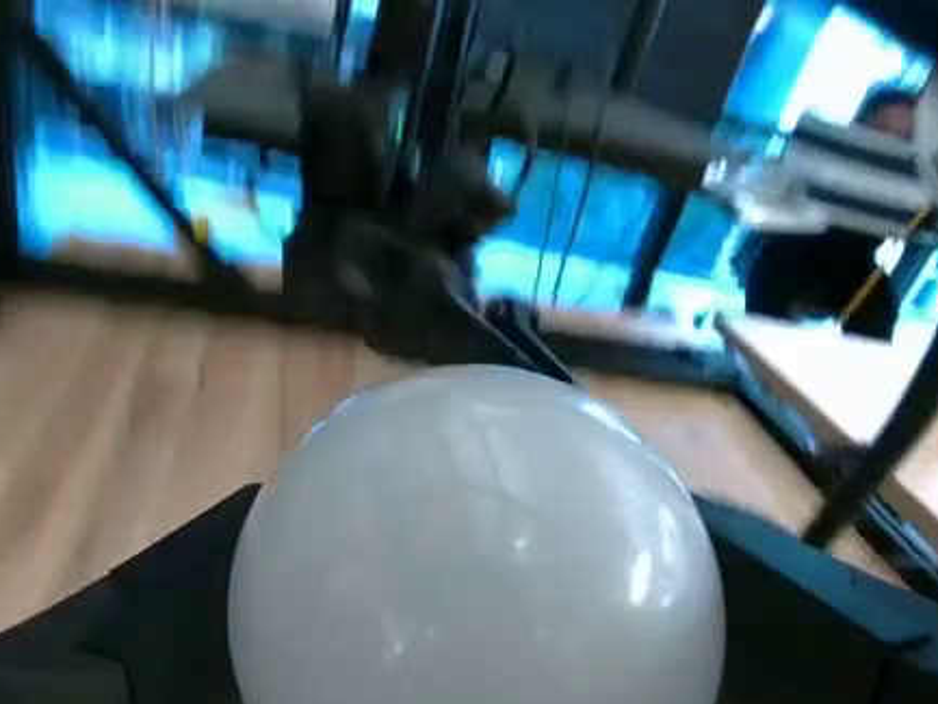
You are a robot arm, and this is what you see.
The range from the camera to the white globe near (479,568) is 7.0 cm.
